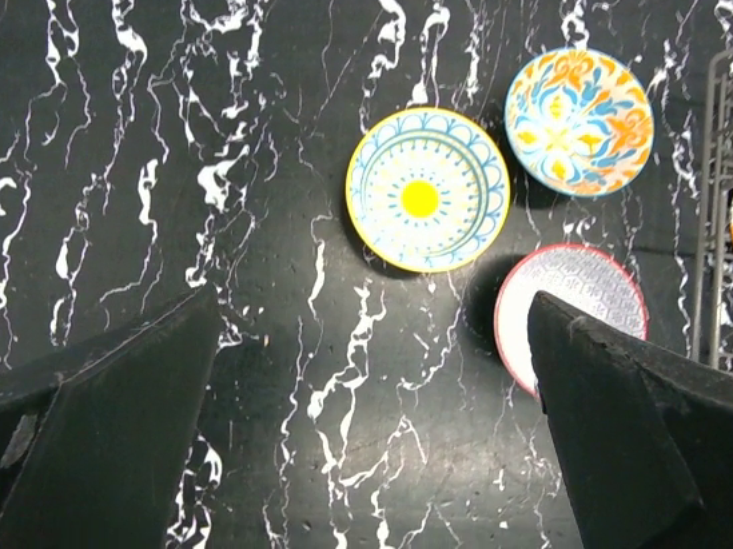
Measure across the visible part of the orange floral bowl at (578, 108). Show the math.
Physical span ≈ 11.8 cm
Edges: (579, 50), (579, 195)
Span in pixels = 195 - 50 = 145 px
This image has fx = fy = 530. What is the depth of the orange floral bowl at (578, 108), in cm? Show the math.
Distance from the camera = focal length × physical span / span in pixels = 530 × 11.8 / 145 = 43.1 cm
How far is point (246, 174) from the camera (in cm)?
42.7
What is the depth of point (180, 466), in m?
0.122
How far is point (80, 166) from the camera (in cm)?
41.3
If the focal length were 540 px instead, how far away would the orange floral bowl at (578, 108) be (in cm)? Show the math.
Distance from the camera = focal length × physical span / span in pixels = 540 × 11.8 / 145 = 43.9 cm
